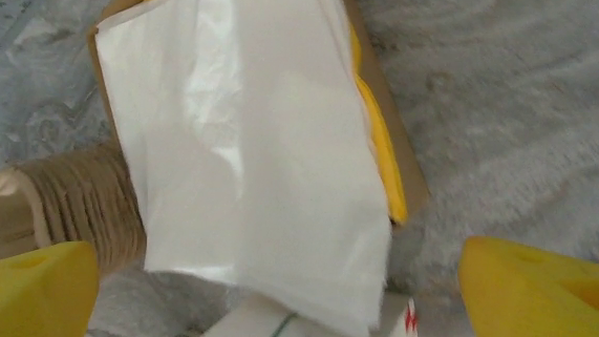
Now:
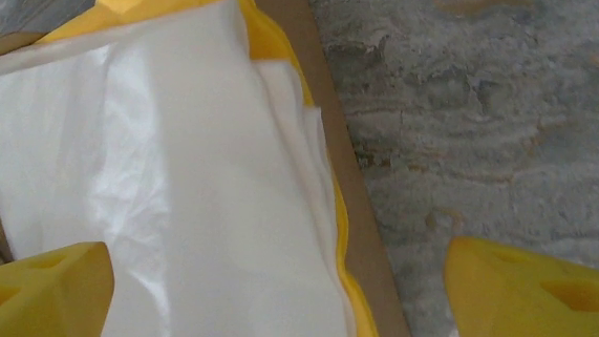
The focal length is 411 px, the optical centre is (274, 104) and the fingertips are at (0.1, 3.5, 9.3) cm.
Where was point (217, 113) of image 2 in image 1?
out of view
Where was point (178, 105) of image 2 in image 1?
out of view
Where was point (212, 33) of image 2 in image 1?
out of view
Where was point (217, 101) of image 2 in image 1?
out of view
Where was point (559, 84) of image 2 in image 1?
out of view
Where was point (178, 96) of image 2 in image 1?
out of view
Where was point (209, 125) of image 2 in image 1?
[269, 1]
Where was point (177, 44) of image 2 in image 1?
out of view
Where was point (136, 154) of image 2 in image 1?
[219, 50]
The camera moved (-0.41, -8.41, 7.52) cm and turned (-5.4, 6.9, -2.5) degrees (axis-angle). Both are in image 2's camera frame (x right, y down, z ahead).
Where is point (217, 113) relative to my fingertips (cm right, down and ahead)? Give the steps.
Same point in image 1: out of view, so can't triangulate
Depth ~ 13.2 cm
Right of the camera = (x - centre x) * depth / focal length = (217 - 274) * 13.2 / 411 = -1.8 cm
Down from the camera = (y - centre y) * depth / focal length = (113 - 104) * 13.2 / 411 = 0.3 cm
Offset = (right, down, depth) - fingertips = (-1.8, 0.3, 13.2) - (0.1, 3.5, 9.3) = (-1.9, -3.2, 3.9) cm
If I closed now, would that point be between the fingertips? no
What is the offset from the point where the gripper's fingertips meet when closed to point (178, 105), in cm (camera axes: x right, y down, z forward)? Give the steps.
Same point in image 1: out of view, so can't triangulate
Depth ~ 14.6 cm
Right of the camera = (x - centre x) * depth / focal length = (178 - 274) * 14.6 / 411 = -3.4 cm
Down from the camera = (y - centre y) * depth / focal length = (105 - 104) * 14.6 / 411 = 0.0 cm
Offset = (right, down, depth) - fingertips = (-3.4, 0.0, 14.6) - (0.1, 3.5, 9.3) = (-3.5, -3.5, 5.3) cm
If I closed now, would that point be between the fingertips? no
